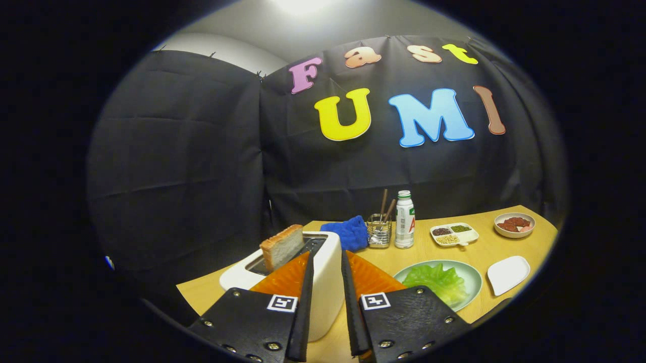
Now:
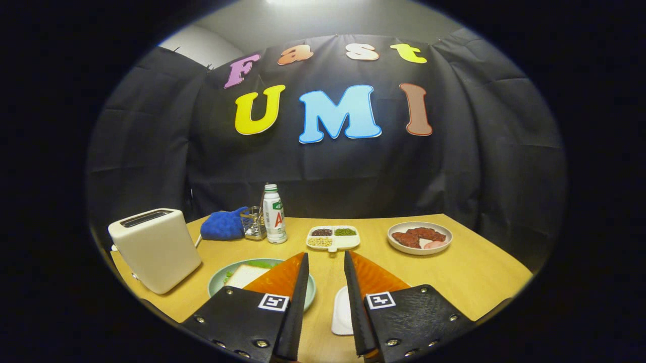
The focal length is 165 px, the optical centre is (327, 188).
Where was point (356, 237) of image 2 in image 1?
[473, 231]
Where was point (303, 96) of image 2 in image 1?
[392, 100]
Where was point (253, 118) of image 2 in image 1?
[342, 123]
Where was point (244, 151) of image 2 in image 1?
[337, 158]
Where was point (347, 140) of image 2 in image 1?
[446, 143]
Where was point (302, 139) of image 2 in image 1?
[403, 143]
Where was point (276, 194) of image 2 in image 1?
[410, 200]
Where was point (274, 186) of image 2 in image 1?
[408, 193]
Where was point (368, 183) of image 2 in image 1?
[467, 182]
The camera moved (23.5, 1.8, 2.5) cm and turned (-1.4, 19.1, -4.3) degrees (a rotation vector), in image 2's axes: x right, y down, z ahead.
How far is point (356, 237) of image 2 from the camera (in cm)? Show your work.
In image 1: (473, 231)
Lens distortion: too large to triangulate
Depth by eye ≈ 47.5 cm
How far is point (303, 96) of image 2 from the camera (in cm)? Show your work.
In image 1: (392, 100)
Lens distortion: too large to triangulate
Depth by eye ≈ 66.7 cm
